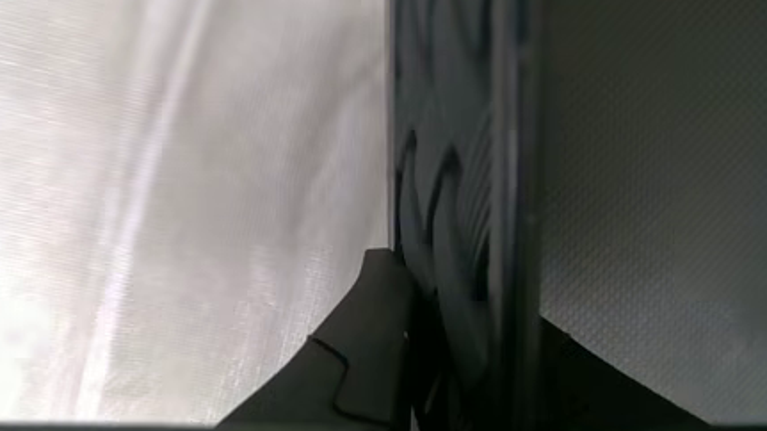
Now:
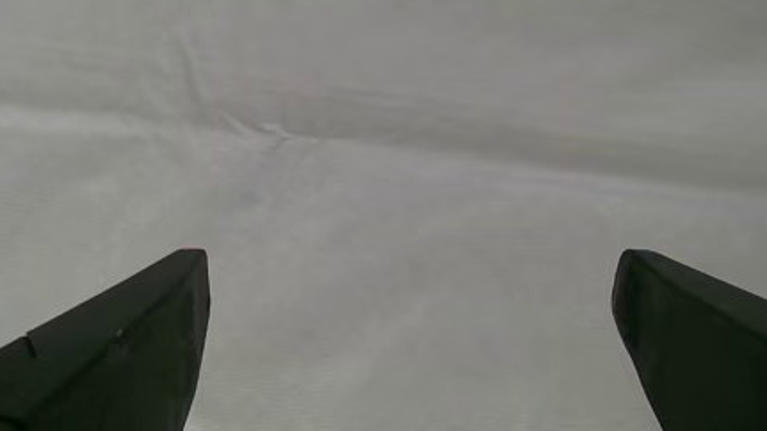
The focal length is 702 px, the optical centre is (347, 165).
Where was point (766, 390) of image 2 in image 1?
on the gripper
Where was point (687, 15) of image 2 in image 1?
out of view
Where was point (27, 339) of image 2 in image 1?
on the gripper
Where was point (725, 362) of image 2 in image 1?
on the gripper
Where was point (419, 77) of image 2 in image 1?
out of view
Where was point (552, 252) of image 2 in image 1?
out of view
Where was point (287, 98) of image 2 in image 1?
out of view
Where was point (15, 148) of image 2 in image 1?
out of view
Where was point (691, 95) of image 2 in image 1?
out of view
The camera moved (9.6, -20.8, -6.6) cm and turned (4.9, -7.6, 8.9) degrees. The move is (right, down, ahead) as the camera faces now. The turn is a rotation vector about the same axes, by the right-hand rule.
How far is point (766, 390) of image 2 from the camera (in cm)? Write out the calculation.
In image 1: it moves with the camera, so can't triangulate
Estimated depth ≈ 7.3 cm
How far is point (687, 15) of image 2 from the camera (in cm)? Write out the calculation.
In image 1: out of view, so can't triangulate
Estimated depth ≈ 27.8 cm
